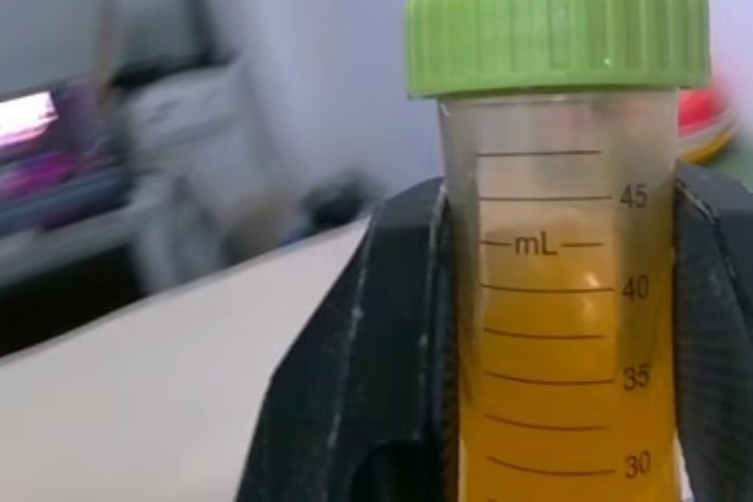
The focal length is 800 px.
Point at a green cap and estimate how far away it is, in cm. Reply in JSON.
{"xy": [557, 25], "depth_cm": 7.4}
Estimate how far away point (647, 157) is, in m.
0.08
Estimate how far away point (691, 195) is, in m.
0.09
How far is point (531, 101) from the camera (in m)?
0.08
